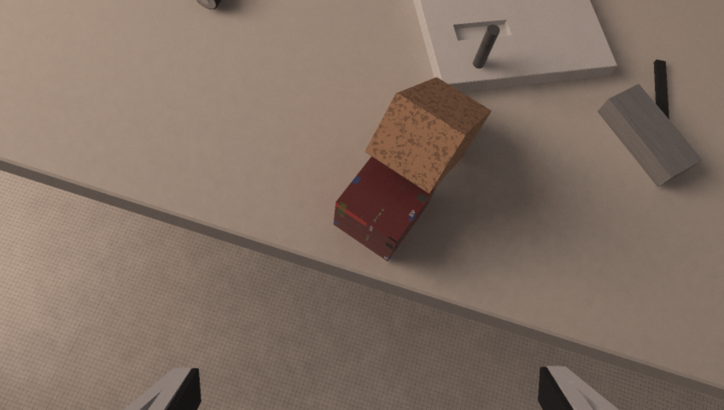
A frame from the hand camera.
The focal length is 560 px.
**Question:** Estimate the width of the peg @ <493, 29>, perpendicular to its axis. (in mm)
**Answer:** 10

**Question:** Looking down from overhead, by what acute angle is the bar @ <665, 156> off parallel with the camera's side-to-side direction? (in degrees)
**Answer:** 61

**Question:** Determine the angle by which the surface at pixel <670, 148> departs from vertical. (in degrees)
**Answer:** 90

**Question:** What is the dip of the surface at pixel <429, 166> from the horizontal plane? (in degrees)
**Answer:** 48

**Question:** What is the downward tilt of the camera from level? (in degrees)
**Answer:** 67

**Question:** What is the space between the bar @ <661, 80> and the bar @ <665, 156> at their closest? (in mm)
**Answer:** 5

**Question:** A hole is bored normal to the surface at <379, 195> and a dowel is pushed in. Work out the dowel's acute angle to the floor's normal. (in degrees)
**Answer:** 0

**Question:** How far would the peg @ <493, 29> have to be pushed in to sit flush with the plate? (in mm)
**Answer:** 41

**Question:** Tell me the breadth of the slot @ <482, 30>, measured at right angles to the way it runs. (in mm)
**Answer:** 16

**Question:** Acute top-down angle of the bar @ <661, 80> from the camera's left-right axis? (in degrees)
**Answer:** 81

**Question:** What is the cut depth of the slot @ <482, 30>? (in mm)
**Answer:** 6

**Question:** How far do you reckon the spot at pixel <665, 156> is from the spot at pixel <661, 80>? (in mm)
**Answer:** 85

